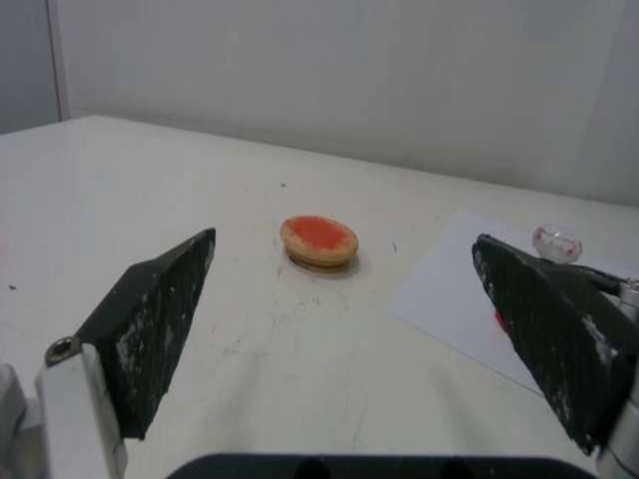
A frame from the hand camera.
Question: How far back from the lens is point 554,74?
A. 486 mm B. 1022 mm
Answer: A

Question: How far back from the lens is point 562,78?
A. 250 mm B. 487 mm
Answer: B

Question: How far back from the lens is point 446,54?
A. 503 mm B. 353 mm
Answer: A

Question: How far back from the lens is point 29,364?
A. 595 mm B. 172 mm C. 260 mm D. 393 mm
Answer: B

